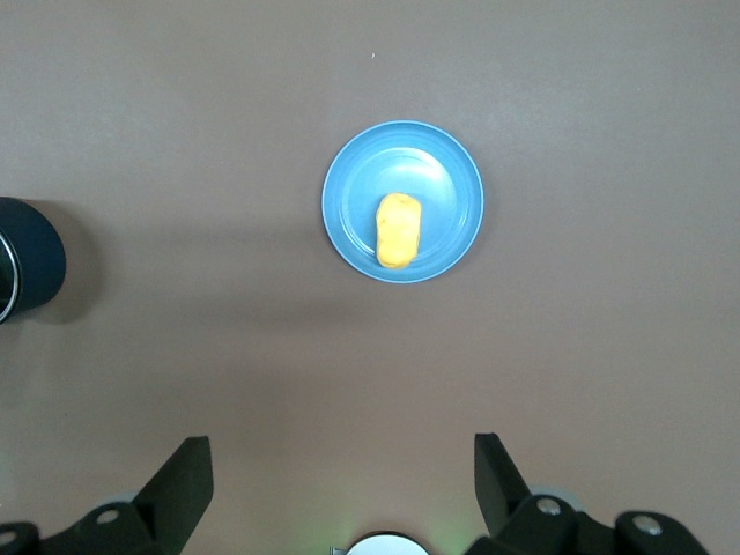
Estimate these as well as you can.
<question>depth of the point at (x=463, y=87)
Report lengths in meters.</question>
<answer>0.534 meters</answer>
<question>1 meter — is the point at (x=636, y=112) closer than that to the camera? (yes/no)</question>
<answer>yes</answer>
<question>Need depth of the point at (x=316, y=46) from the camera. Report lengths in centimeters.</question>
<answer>53.4 centimeters</answer>
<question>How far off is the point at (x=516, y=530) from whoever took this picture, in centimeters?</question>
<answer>9.6 centimeters</answer>
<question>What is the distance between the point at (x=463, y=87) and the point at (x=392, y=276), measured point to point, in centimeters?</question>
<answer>24.5 centimeters</answer>
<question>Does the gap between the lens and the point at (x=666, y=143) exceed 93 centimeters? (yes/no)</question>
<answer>no</answer>
